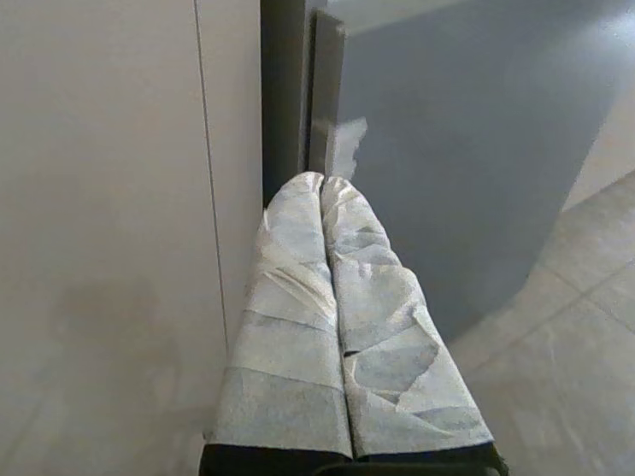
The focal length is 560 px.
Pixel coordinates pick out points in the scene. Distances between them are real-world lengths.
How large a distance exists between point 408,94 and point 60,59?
35.1cm

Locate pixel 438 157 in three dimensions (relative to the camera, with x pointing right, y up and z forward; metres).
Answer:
(0.152, 0.102, 0.717)

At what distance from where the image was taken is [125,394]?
0.742 meters

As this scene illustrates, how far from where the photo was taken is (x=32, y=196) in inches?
18.45

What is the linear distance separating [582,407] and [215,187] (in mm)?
933

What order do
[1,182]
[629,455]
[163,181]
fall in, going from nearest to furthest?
[1,182] < [163,181] < [629,455]

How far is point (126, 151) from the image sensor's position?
502 mm

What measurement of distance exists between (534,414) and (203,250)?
0.813m

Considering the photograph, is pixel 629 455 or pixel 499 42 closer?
pixel 499 42

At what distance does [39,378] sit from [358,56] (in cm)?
50.0

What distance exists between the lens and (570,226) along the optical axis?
59.21 inches

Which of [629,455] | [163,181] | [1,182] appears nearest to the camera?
[1,182]

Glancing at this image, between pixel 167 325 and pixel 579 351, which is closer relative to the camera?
pixel 167 325

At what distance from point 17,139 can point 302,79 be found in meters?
0.267

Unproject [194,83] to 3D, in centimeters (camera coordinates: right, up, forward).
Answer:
(-11.4, 14.3, 50.2)

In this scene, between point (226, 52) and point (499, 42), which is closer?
point (226, 52)

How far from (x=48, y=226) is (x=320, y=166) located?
27.8cm

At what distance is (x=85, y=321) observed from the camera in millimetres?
607

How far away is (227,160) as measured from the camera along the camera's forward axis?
0.589 meters

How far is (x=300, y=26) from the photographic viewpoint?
516mm

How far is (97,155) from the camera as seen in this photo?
485 mm

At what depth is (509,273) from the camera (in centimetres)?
117.6

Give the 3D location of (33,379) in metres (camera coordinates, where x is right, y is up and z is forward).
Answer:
(-0.328, -0.164, 0.617)
